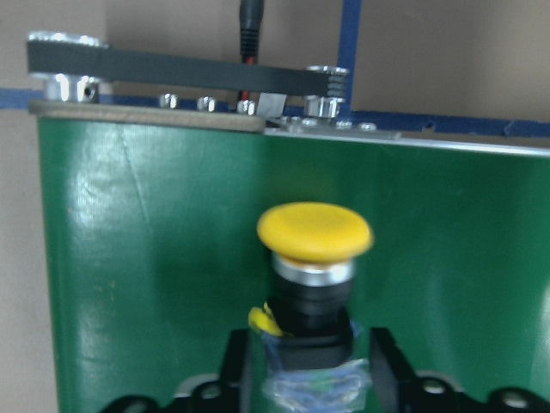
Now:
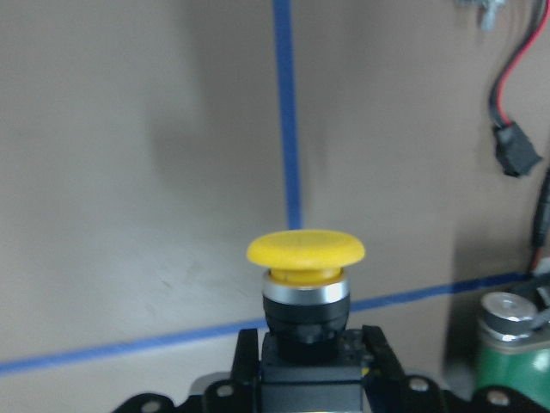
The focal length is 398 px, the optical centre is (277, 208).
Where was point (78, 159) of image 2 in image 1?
out of view
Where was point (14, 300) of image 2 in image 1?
out of view
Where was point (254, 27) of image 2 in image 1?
out of view
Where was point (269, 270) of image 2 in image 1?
moved
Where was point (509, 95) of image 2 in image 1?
out of view
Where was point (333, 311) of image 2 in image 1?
moved
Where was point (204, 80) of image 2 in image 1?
out of view
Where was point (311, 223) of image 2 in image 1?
out of view
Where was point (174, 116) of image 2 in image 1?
out of view
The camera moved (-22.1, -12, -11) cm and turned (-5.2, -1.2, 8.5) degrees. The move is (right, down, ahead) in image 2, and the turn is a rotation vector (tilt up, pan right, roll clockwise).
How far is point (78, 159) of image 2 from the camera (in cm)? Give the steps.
Match in image 1: out of view, so can't triangulate
Estimated depth: about 22.5 cm
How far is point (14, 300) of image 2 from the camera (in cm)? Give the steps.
Match in image 1: out of view, so can't triangulate
Estimated depth: about 24.5 cm
